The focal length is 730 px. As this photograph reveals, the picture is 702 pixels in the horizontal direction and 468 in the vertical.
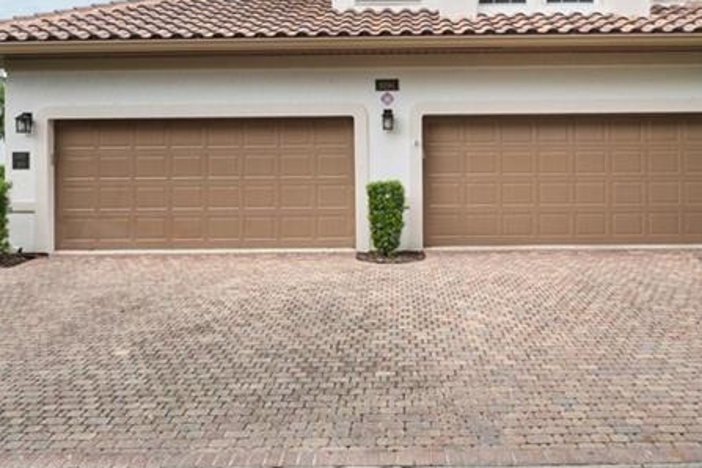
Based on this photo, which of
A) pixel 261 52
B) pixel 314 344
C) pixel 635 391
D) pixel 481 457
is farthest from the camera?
pixel 261 52

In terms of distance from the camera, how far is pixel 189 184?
40.2 ft

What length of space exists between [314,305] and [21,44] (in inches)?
256

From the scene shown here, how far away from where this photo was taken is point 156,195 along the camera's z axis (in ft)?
40.5

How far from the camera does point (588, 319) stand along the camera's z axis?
305 inches

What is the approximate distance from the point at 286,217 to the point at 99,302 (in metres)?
3.88

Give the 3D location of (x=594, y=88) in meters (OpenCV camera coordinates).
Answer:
(4.03, -2.41, 11.58)

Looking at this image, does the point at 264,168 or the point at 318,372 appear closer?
the point at 318,372

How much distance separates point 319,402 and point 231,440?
82cm

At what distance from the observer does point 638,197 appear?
11.9 metres

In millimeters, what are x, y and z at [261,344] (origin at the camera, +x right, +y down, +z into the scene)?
(-839, 1021, 7218)

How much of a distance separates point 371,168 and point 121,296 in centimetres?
451

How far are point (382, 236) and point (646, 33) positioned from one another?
17.1 ft

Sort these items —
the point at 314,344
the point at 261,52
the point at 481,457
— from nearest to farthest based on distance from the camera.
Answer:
the point at 481,457, the point at 314,344, the point at 261,52

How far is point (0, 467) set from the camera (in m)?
4.80

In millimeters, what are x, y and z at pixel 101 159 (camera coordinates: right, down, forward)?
(-4137, -1298, 12297)

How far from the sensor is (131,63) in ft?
38.9

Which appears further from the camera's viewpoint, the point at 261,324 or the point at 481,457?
the point at 261,324

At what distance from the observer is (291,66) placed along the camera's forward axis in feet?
38.8

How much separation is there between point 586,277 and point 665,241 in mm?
3040

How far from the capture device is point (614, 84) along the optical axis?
1158cm

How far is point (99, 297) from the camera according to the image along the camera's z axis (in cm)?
936

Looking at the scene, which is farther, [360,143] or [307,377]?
[360,143]
